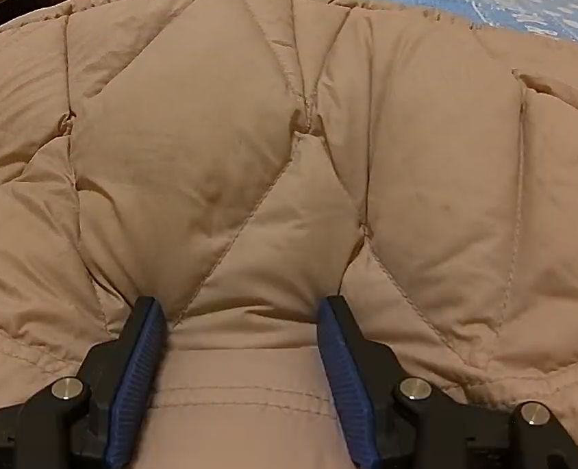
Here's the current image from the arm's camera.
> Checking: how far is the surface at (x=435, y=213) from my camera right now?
~109 millimeters
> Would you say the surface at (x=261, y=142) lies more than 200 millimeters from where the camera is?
No
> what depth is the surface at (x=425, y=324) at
~105 millimeters
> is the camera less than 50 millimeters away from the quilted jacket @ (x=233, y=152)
No
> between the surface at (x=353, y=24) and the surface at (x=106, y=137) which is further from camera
The surface at (x=353, y=24)
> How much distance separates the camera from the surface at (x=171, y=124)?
~114 millimeters
